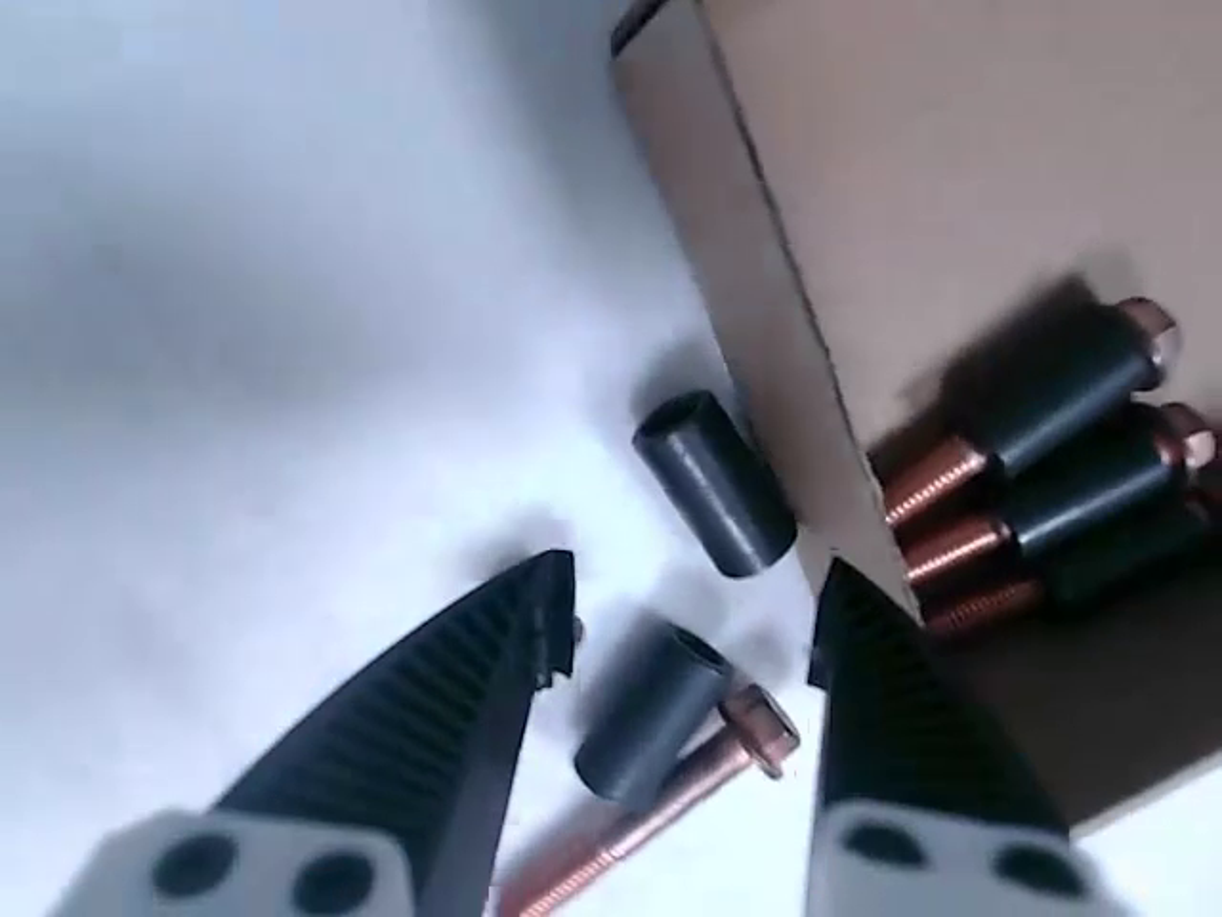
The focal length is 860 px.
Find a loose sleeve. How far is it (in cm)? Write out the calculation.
Pixel: (713, 476)
Opposite edges: (663, 402), (774, 564)
Size in the image = √((774 − 663)² + (564 − 402)²) = 196 px
Actual size ≈ 3.7 cm
Depth = focal length × actual size / size in the image = 860 × 3.7 / 196 = 16.2 cm
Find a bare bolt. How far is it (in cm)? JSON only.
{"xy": [659, 812], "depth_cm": 17.7}
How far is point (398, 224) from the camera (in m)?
0.151
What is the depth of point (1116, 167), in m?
0.174
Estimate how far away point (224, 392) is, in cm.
15.1
